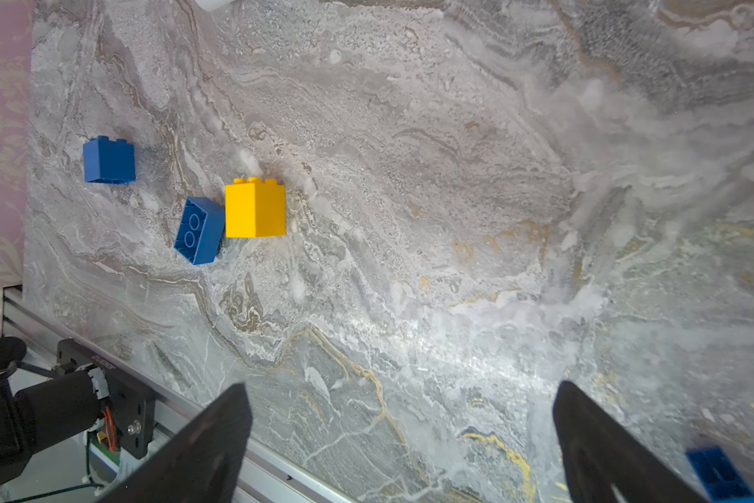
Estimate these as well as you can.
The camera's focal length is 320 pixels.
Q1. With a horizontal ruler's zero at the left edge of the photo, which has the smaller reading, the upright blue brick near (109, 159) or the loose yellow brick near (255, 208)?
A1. the upright blue brick

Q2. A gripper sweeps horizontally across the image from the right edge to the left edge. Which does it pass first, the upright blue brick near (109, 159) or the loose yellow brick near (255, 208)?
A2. the loose yellow brick

